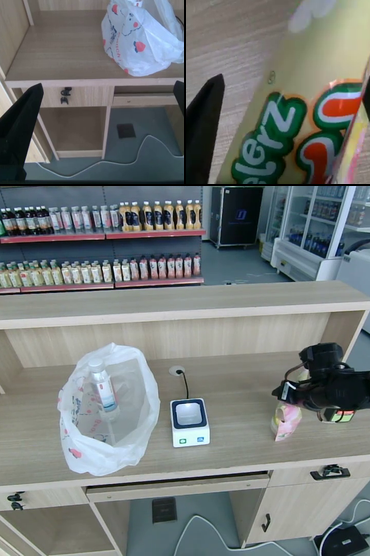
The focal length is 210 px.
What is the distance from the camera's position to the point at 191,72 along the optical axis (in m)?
0.215

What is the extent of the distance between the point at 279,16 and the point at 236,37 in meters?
0.044

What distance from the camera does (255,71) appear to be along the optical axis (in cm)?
19.5

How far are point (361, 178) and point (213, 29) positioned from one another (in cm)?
19.4

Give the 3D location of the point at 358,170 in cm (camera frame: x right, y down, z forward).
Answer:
(7.0, 6.9, 18.7)

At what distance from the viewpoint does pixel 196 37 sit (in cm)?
21.2

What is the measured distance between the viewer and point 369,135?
0.603ft

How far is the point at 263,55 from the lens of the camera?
7.54 inches

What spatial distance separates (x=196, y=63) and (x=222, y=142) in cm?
8.3

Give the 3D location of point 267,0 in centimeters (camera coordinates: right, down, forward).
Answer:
(-1.0, -8.1, 18.8)

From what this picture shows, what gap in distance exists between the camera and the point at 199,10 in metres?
0.209

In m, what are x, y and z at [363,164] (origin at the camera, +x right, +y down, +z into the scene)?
(0.074, 0.063, 0.185)

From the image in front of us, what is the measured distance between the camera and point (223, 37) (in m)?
0.202

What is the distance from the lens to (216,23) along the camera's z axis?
0.204 m

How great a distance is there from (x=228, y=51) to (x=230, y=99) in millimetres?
45

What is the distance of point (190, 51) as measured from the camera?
21.4 cm
